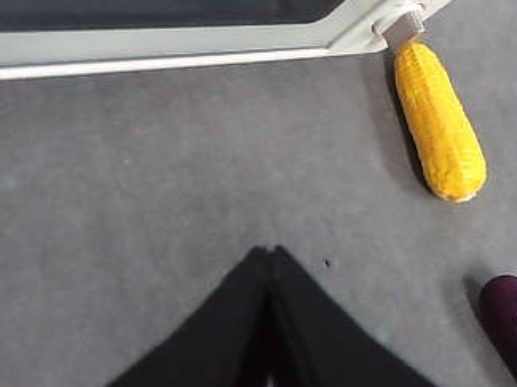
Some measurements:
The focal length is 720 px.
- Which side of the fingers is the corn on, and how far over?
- 130 millimetres to the right.
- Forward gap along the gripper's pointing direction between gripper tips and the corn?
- 377 millimetres.
